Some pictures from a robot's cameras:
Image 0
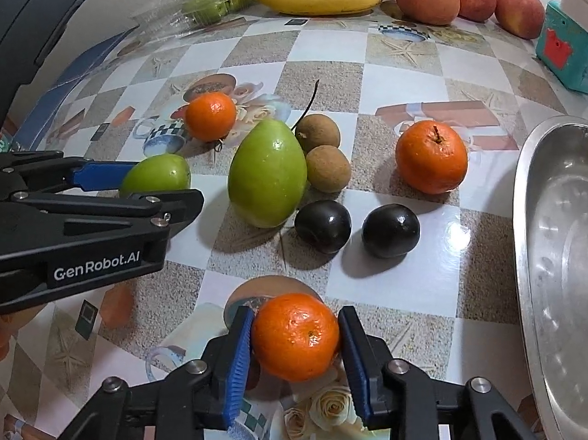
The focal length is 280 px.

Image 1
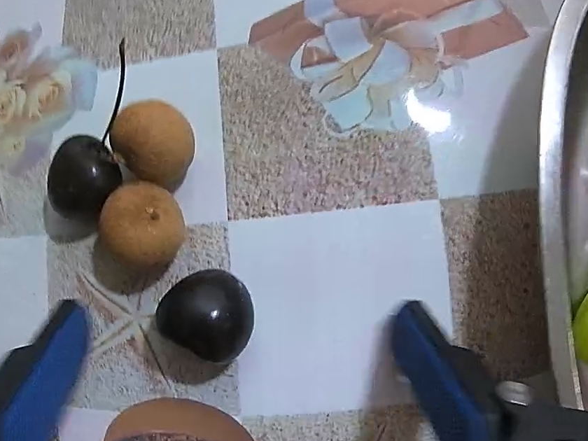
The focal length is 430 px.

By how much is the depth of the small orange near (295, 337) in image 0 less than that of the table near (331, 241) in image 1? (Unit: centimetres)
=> 2.6
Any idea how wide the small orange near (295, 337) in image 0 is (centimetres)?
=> 3.4
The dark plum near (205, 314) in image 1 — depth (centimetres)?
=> 10.8
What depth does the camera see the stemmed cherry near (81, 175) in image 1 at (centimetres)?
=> 12.5
